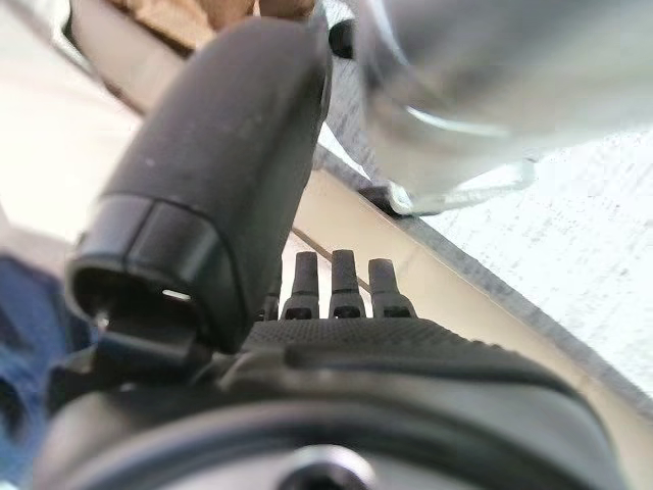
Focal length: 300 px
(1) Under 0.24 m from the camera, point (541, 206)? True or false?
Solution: false
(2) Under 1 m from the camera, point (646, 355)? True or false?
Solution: true
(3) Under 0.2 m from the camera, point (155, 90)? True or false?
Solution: false
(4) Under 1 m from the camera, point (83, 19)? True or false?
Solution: true
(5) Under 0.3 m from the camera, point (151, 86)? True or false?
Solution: false
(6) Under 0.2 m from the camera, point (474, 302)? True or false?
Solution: false
